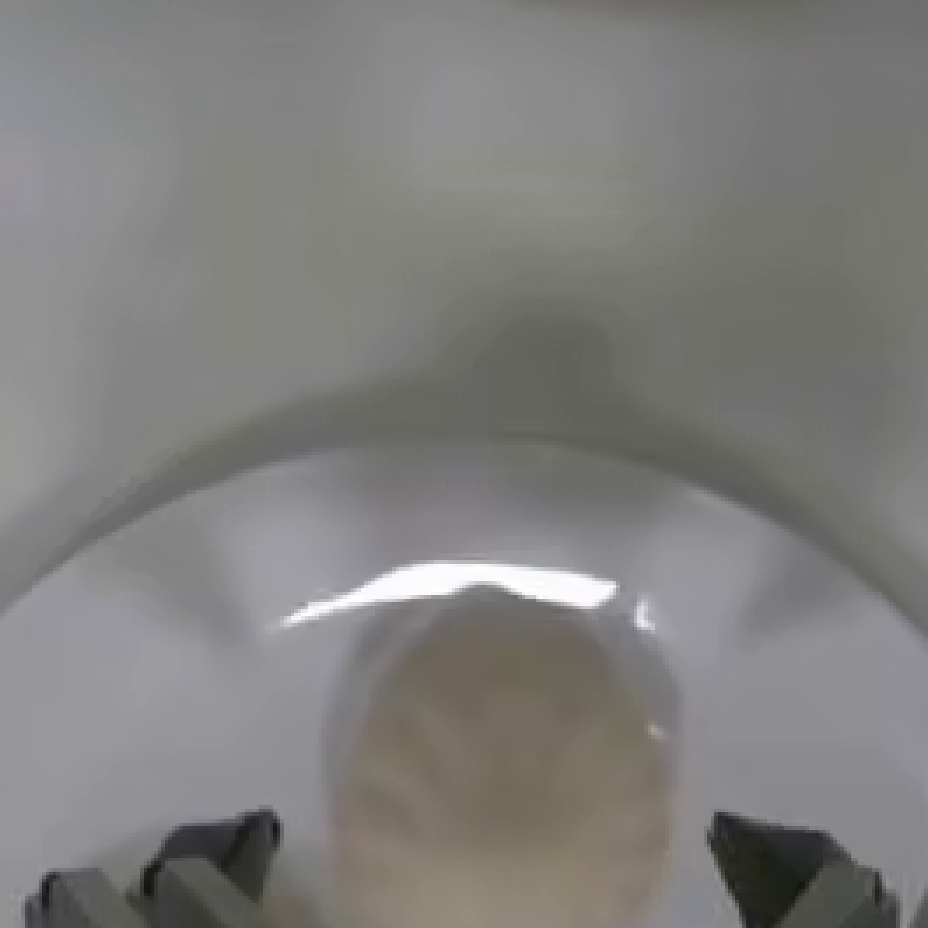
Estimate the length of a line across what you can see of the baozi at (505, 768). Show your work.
True span ≈ 8.2 cm
Endpoints: (334, 768), (670, 768)
Span in the image = 670 - 334 = 336 px
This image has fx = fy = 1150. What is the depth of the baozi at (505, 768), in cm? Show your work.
Depth = focal length * true span / span in the image = 1150 * 8.2 / 336 = 28.1 cm
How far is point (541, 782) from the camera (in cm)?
27.8
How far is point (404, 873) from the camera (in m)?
0.28
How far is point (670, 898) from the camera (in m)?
0.28
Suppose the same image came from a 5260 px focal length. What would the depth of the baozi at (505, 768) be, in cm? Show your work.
Depth = focal length * true span / span in the image = 5260 * 8.2 / 336 = 128.4 cm
